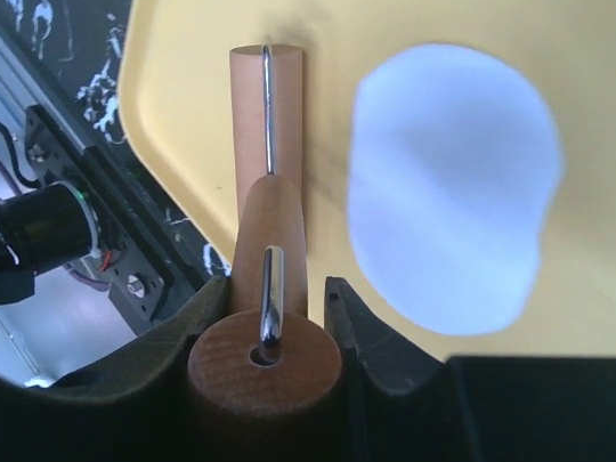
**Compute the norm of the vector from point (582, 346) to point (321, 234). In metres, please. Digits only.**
0.120

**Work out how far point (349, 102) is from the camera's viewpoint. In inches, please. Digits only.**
8.0

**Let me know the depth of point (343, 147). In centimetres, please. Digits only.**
21.3

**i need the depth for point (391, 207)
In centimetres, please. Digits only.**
20.4

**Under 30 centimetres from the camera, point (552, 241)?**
yes

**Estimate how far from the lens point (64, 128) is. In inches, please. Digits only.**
15.4

